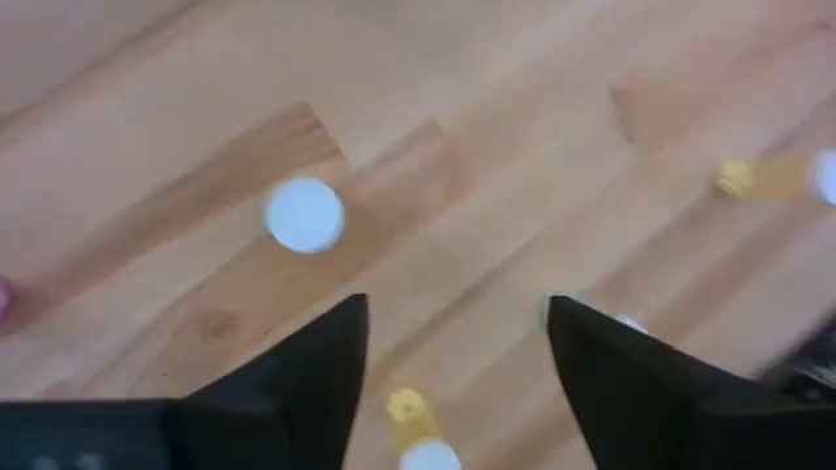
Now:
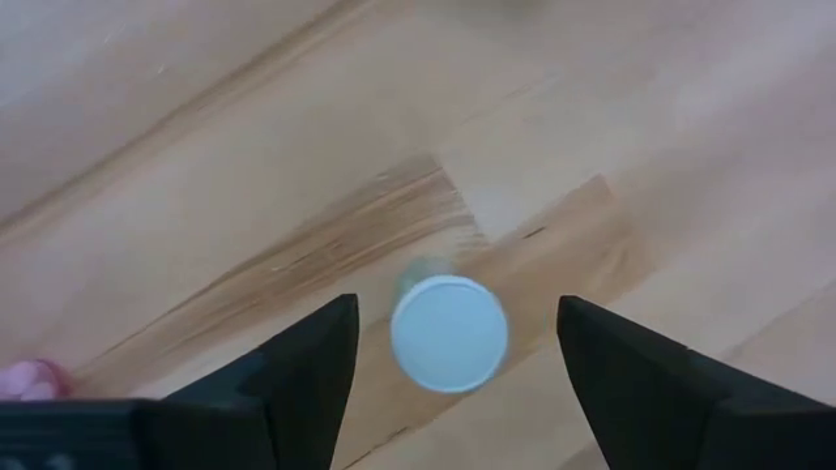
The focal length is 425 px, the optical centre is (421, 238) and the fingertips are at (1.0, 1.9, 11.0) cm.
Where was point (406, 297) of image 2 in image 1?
[275, 195]
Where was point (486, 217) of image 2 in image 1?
[350, 149]
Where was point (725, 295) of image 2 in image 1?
[527, 201]
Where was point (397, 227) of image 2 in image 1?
[281, 159]
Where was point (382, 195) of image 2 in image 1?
[267, 134]
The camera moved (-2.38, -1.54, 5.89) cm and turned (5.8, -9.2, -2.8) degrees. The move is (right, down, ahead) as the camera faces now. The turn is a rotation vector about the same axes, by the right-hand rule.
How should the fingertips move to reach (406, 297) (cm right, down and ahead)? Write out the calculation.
Match in image 1: (275, 195)
Lens distortion: small
Without the rotation = (275, 195) rotated by (-5.8, 9.2, 2.8) degrees = (350, 234)
Parallax in y = 234 − 297 = -63 px
Pixels from centre = 234 − 238 = -4 px
Depth = (focal length × move down − pixels from centre × move ahead) ÷ parallax = (425 × (-1.54) − (-4) × 5.89) ÷ (-63) = (-654.5 − (-23.56)) ÷ (-63) = -630.94 ÷ (-63) = 10.0 cm
Right of the camera = (x − centre x) × depth ÷ focal length = (406 − 421) × 10.0 ÷ 425 = -0.4 cm
Down from the camera = (y − centre y) × depth ÷ focal length = (297 − 238) × 10.0 ÷ 425 = 1.4 cm
Offset = (right, down, depth) − fingertips = (-0.4, 1.4, 10.0) − (1.0, 1.9, 11.0) = (-1.4, -0.5, -1.0) cm
Is that point where the fingertips would close? yes
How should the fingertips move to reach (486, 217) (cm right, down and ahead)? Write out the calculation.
Match in image 1: (350, 149)
Lens distortion: small
Without the rotation = (350, 149) rotated by (-5.8, 9.2, 2.8) degrees = (423, 192)
Parallax in x = 423 − 486 = -63 px
Pixels from centre = 423 − 421 = 2 px
Depth = (focal length × move right − pixels from centre × move ahead) ÷ parallax = (425 × (-2.38) − 2 × 5.89) ÷ (-63) = (-1011.5 − 11.78) ÷ (-63) = -1023.28 ÷ (-63) = 16.2 cm
Right of the camera = (x − centre x) × depth ÷ focal length = (486 − 421) × 16.2 ÷ 425 = 2.5 cm
Down from the camera = (y − centre y) × depth ÷ focal length = (217 − 238) × 16.2 ÷ 425 = -0.8 cm
Offset = (right, down, depth) − fingertips = (2.5, -0.8, 16.2) − (1.0, 1.9, 11.0) = (1.5, -2.7, 5.2) cm
Is that point where the fingertips would close? no
